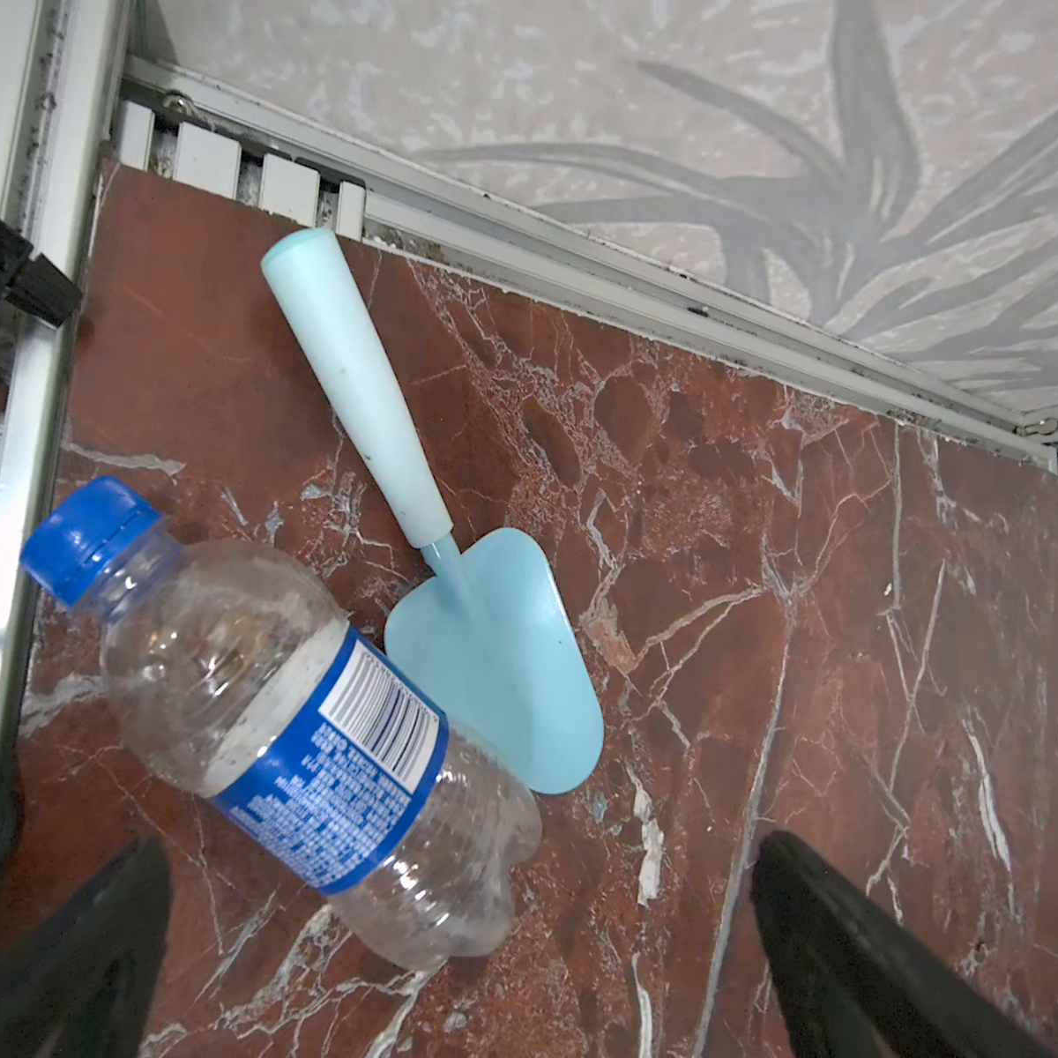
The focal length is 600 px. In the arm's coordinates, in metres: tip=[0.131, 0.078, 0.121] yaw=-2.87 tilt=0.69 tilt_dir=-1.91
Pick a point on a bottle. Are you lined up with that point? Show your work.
Bottle: at (264, 711)
Where the gripper would land if it went straight down: (350, 766)
Error right in the image ~ -0.020 m
Error up in the image ~ 0.014 m
Image right, in the arm's axes = (cos(yaw), sin(yaw)) = (cos(-2.87), sin(-2.87)) = (-0.963, -0.268)
Image up, in the arm's axes = (-sin(yaw), cos(yaw)) = (0.268, -0.963)
Move = error right * image right + error up * image up = -0.020 * (-0.963, -0.268) + 0.014 * (0.268, -0.963) = (0.023, -0.008) m
Goal = tip + move = (0.131, 0.078) + (0.023, -0.008) = (0.154, 0.070) m
Distance to move = sqrt(0.023**2 + (-0.008)**2) = 0.024 m
Lined up (within 0.02 m)? 0.024 >= 0.02, so no
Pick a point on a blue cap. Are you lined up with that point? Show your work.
Blue cap: at (106, 516)
Where the gripper would land if it went straight down: (350, 766)
Error right in the image ~ -0.056 m
Error up in the image ~ 0.057 m
Image right, in the arm's axes = (cos(yaw), sin(yaw)) = (cos(-2.87), sin(-2.87)) = (-0.963, -0.268)
Image up, in the arm's axes = (-sin(yaw), cos(yaw)) = (0.268, -0.963)
Move = error right * image right + error up * image up = -0.056 * (-0.963, -0.268) + 0.057 * (0.268, -0.963) = (0.069, -0.040) m
Goal = tip + move = (0.131, 0.078) + (0.069, -0.040) = (0.200, 0.038) m
Distance to move = sqrt(0.069**2 + (-0.040)**2) = 0.080 m
Lined up (within 0.02 m)? 0.080 >= 0.02, so no
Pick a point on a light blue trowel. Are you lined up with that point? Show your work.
Light blue trowel: at (482, 644)
Where the gripper would land if it went straight down: (350, 766)
Error right in the image ~ 0.066 m
Error up in the image ~ 0.020 m
Image right, in the arm's axes = (cos(yaw), sin(yaw)) = (cos(-2.87), sin(-2.87)) = (-0.963, -0.268)
Image up, in the arm's axes = (-sin(yaw), cos(yaw)) = (0.268, -0.963)
Move = error right * image right + error up * image up = 0.066 * (-0.963, -0.268) + 0.020 * (0.268, -0.963) = (-0.058, -0.037) m
Goal = tip + move = (0.131, 0.078) + (-0.058, -0.037) = (0.073, 0.041) m
Distance to move = sqrt((-0.058)**2 + (-0.037)**2) = 0.069 m
Lined up (within 0.02 m)? 0.069 >= 0.02, so no
